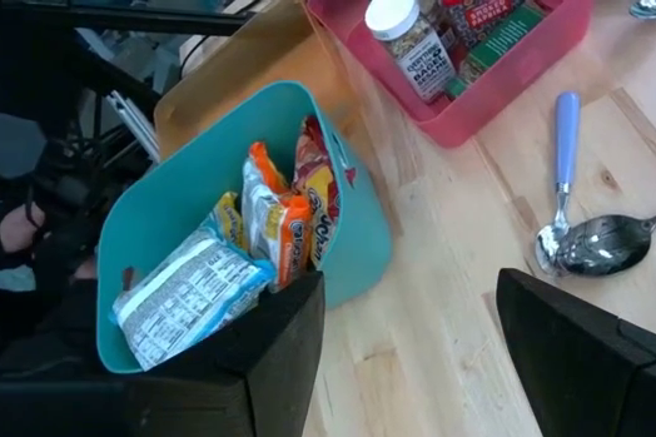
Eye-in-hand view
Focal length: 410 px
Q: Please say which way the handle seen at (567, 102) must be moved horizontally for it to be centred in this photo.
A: left
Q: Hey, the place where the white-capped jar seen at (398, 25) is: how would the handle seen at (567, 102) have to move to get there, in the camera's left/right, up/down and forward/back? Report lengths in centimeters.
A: left by 14.3 cm, up by 5.6 cm, back by 1.7 cm
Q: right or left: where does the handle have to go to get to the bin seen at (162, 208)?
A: left
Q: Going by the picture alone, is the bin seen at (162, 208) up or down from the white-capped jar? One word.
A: down
